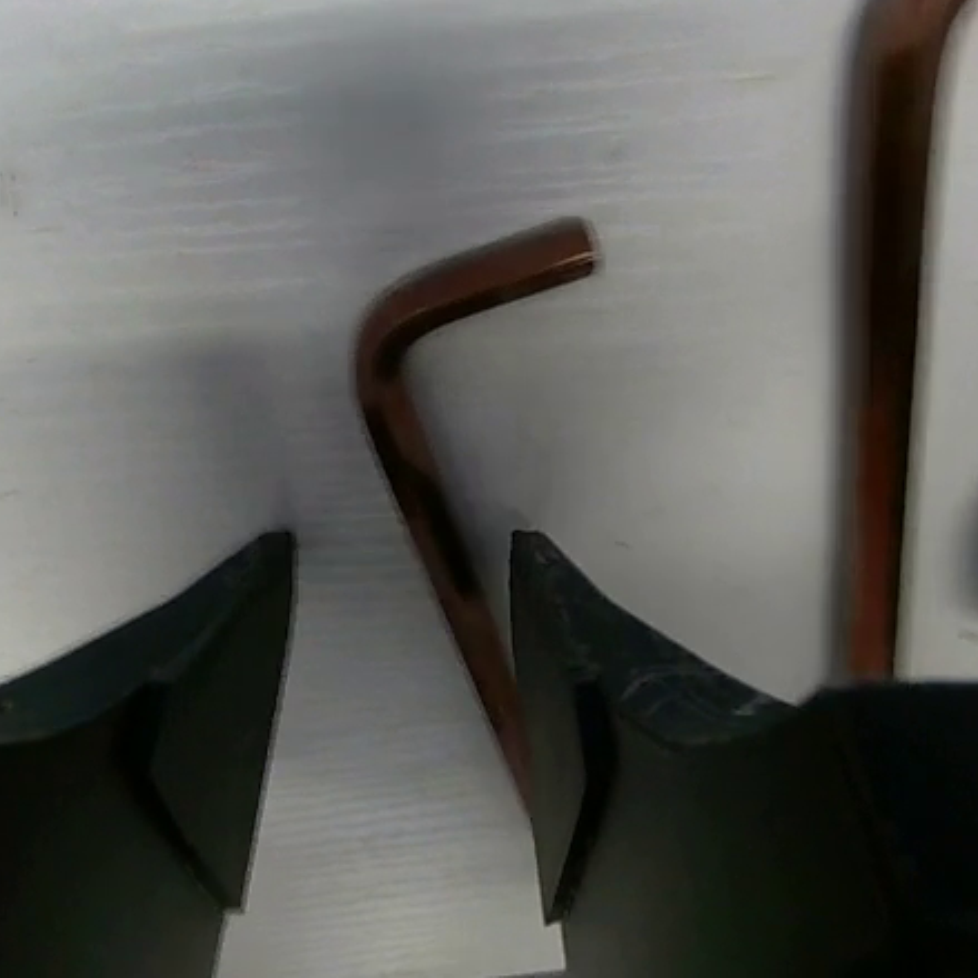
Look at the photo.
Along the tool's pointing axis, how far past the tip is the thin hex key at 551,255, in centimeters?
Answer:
1.9 centimeters
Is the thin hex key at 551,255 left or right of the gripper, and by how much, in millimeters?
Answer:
23 millimeters to the right
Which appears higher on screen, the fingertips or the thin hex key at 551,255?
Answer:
the thin hex key at 551,255
